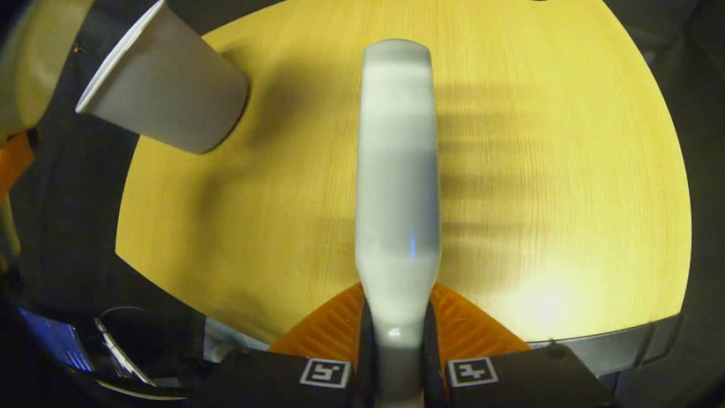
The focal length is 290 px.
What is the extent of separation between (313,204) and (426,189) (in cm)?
22.3

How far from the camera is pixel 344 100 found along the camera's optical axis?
12.86 inches

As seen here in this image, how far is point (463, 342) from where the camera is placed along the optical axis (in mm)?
93

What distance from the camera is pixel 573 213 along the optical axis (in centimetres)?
21.3

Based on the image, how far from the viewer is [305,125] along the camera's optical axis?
34.0 centimetres

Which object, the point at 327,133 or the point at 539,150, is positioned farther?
the point at 327,133

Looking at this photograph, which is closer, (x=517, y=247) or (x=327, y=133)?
(x=517, y=247)

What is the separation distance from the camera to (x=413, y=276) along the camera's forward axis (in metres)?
0.103

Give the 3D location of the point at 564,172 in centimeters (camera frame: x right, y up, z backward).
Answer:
(19.5, 3.0, -22.1)

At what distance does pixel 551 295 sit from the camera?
0.209m

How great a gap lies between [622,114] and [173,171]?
0.689 meters

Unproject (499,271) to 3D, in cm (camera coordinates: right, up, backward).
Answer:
(12.4, -7.5, -23.3)

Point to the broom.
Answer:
(396, 169)

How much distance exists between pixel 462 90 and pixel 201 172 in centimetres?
40.6

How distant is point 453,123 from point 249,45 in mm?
443

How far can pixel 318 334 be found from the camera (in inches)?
4.12

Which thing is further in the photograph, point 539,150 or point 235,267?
point 235,267

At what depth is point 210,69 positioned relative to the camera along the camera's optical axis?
312 mm
